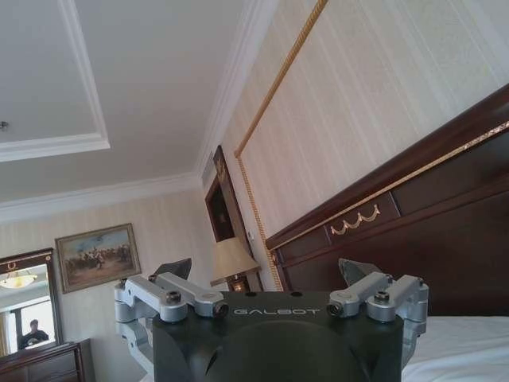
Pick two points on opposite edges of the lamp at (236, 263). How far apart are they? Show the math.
True span ≈ 37.4 cm
Endpoints: (214, 261), (259, 266)
Span in the image = √((259 - 214)² + (266 - 261)²) = 45 px
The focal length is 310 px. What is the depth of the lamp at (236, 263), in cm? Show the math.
Depth = focal length · true span / span in the image = 310 · 37.4 / 45 = 257.6 cm
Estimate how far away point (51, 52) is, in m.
1.956
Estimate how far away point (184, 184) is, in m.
4.107
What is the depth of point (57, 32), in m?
1.847
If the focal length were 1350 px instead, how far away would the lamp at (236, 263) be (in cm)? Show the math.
Depth = focal length · true span / span in the image = 1350 · 37.4 / 45 = 1122.0 cm
